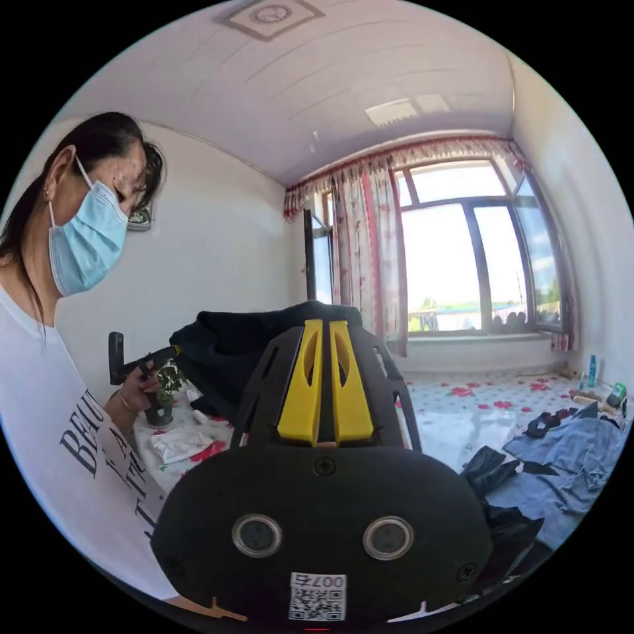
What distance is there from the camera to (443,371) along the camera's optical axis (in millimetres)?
1667

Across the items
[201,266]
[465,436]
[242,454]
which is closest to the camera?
[242,454]

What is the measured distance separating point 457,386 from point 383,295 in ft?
4.00

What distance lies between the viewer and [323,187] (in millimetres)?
2228

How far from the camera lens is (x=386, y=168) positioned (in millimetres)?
1811

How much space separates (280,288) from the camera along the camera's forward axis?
242.0 cm

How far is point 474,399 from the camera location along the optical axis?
1.10 m

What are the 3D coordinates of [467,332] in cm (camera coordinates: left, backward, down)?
(-171.5, -170.8, 10.7)

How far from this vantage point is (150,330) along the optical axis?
1.16 m

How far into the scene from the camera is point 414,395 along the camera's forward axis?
1.36 m

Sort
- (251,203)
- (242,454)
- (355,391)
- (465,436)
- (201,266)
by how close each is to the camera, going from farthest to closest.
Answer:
(251,203), (201,266), (465,436), (355,391), (242,454)

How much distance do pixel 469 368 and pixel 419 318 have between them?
810 mm

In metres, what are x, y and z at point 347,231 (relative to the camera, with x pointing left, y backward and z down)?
(-0.386, -2.141, -1.145)

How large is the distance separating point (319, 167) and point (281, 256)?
1467 millimetres

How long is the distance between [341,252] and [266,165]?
1689 mm

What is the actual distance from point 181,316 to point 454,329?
284.2 cm

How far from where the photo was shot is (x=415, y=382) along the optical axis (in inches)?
65.32

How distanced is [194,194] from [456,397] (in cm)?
312.0

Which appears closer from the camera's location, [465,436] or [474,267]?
[465,436]

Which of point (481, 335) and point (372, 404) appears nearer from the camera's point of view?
point (372, 404)

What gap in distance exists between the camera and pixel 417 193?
190.9 cm

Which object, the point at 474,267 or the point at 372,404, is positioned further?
the point at 474,267

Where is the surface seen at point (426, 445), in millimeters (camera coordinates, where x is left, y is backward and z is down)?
(-592, -772, 660)
